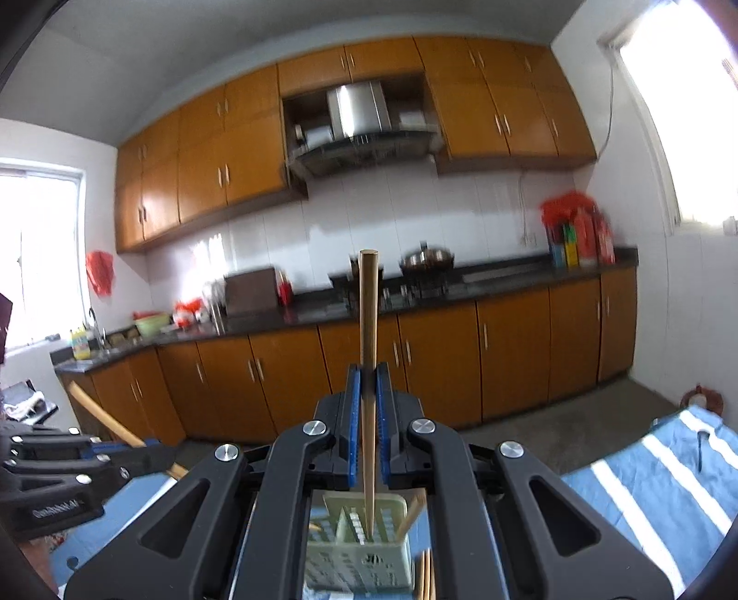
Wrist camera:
(1) Could you estimate how far the spot at pixel <267, 83> is from the camera in centimetres?
Solution: Approximately 134 cm.
(2) Could you estimate how far the spot at pixel <502, 381> is from the camera in centimetres?
Solution: Approximately 129 cm.
(3) Could you estimate how far the spot at pixel <601, 235> is from the camera in centimetres?
Solution: Approximately 125 cm.
(4) Could you estimate how far the spot at pixel <488, 381> is from the camera in centimetres?
Solution: Approximately 130 cm.
(5) Could you estimate how far the spot at pixel <387, 210> is from the camera in centimetres?
Solution: Approximately 176 cm.
(6) Could you estimate how far the spot at pixel <320, 108> is from the camera in centimetres?
Solution: Approximately 158 cm.
(7) How far is the spot at pixel <176, 213> from where the picture was taken in centimetres?
Solution: Approximately 150 cm.
